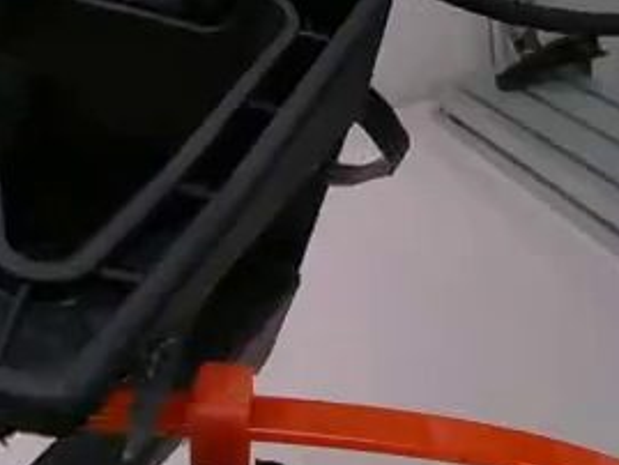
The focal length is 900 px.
(1) is pixel 385,330 closer than 0.4 m to the camera
Answer yes or no.
Solution: no
(2) is pixel 12,357 closer than 0.2 m to the camera
Answer yes or no.
Solution: yes
(3) is pixel 54,311 closer than 0.2 m to the camera
Answer yes or no.
Solution: yes
(4) is pixel 334,95 closer than 0.08 m to the camera
Answer yes or no.
Solution: no
(5) is pixel 500,339 closer than 0.26 m to the camera
Answer yes or no.
Solution: no
(6) is pixel 256,321 closer than 0.11 m to the camera
Answer yes or no.
Solution: no
(7) Is pixel 539,403 less than 0.81 m from the camera? Answer yes or no.
Solution: yes
